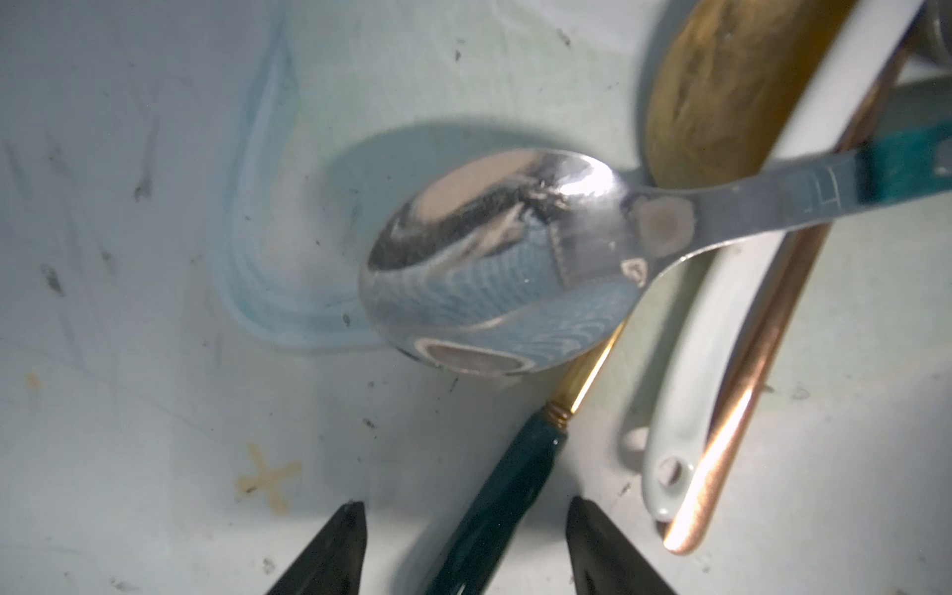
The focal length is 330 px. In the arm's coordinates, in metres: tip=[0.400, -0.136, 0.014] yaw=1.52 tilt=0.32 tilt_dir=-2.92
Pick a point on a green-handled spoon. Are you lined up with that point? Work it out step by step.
Green-handled spoon: at (525, 459)
Going straight down, the gripper lands at: (469, 496)
Gap right in the image ≈ 0.015 m
Gap up in the image ≈ 0.013 m
Image right, in the arm's axes = (cos(yaw), sin(yaw)) = (cos(1.52), sin(1.52)) = (0.051, 0.999)
Image up, in the arm's axes = (-sin(yaw), cos(yaw)) = (-0.999, 0.051)
Move = gap right × image right + gap up × image up = 0.015 × (0.051, 0.999) + 0.013 × (-0.999, 0.051) = (-0.012, 0.016) m
New position = tip + move = (0.400, -0.136) + (-0.012, 0.016) = (0.388, -0.120) m
Length of the move = √((-0.012)² + 0.016²) = 0.02000 m
Lined up (within 0.02 m)? 0.02000 ≥ 0.02, so no
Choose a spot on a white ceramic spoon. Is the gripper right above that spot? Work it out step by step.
White ceramic spoon: at (688, 370)
Going straight down, the gripper lands at: (469, 496)
Gap right in the image ≈ 0.054 m
Gap up in the image ≈ 0.039 m
Image right, in the arm's axes = (cos(yaw), sin(yaw)) = (cos(1.52), sin(1.52)) = (0.051, 0.999)
Image up, in the arm's axes = (-sin(yaw), cos(yaw)) = (-0.999, 0.051)
Move = gap right × image right + gap up × image up = 0.054 × (0.051, 0.999) + 0.039 × (-0.999, 0.051) = (-0.036, 0.056) m
New position = tip + move = (0.400, -0.136) + (-0.036, 0.056) = (0.364, -0.080) m
Length of the move = √((-0.036)² + 0.056²) = 0.067 m
Lined up (within 0.02 m)? 0.067 ≥ 0.02, so no
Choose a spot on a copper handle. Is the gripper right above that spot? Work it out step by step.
Copper handle: at (746, 386)
Going straight down, the gripper lands at: (469, 496)
Gap right in the image ≈ 0.067 m
Gap up in the image ≈ 0.035 m
Image right, in the arm's axes = (cos(yaw), sin(yaw)) = (cos(1.52), sin(1.52)) = (0.051, 0.999)
Image up, in the arm's axes = (-sin(yaw), cos(yaw)) = (-0.999, 0.051)
Move = gap right × image right + gap up × image up = 0.067 × (0.051, 0.999) + 0.035 × (-0.999, 0.051) = (-0.032, 0.069) m
New position = tip + move = (0.400, -0.136) + (-0.032, 0.069) = (0.368, -0.067) m
Length of the move = √((-0.032)² + 0.069²) = 0.076 m
Lined up (within 0.02 m)? 0.076 ≥ 0.02, so no
